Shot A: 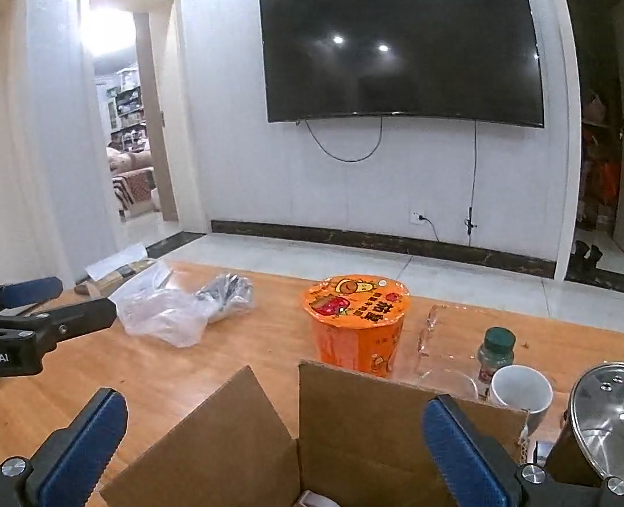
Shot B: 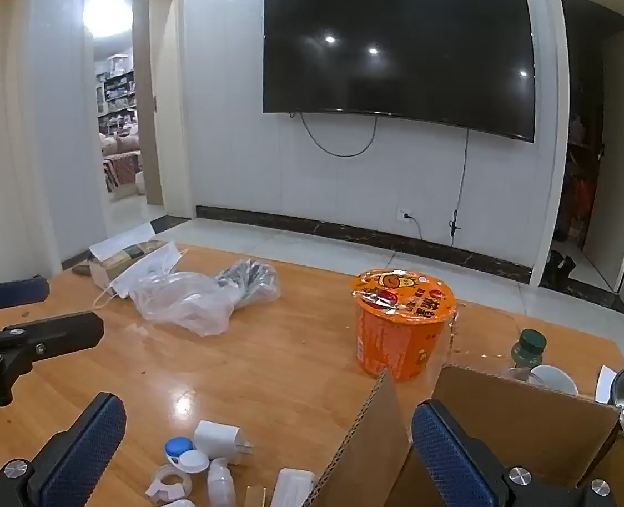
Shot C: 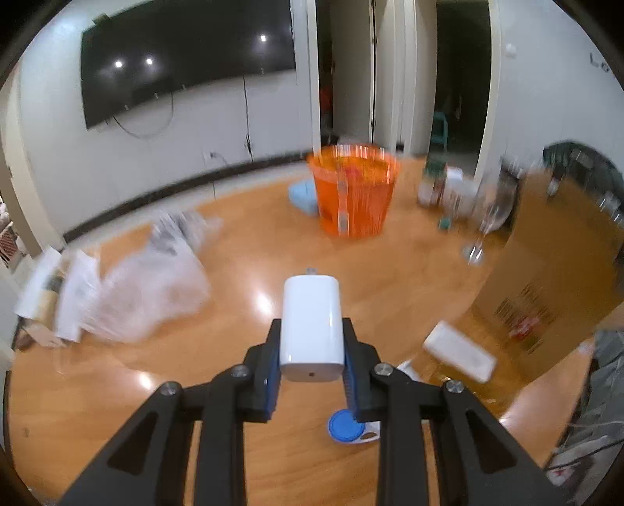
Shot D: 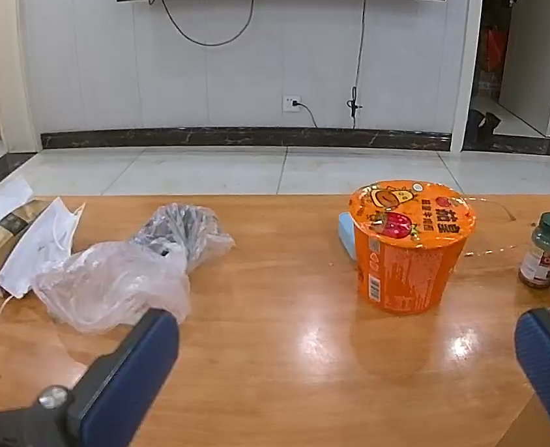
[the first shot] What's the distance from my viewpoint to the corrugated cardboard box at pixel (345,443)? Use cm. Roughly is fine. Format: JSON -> {"result_cm": 22}
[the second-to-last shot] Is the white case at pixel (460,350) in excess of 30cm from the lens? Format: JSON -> {"result": false}
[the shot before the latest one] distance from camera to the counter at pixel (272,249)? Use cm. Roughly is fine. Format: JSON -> {"result_cm": 35}
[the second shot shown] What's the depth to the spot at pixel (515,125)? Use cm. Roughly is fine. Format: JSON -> {"result_cm": 146}
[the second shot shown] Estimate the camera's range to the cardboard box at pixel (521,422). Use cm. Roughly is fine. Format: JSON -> {"result_cm": 17}
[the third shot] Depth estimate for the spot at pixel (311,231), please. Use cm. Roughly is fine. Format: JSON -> {"result_cm": 38}
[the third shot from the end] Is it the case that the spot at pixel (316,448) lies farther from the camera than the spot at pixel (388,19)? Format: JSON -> {"result": false}
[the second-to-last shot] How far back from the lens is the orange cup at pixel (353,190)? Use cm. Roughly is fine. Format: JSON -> {"result_cm": 29}
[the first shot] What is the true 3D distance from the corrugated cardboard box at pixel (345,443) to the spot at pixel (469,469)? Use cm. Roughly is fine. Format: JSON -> {"result_cm": 16}
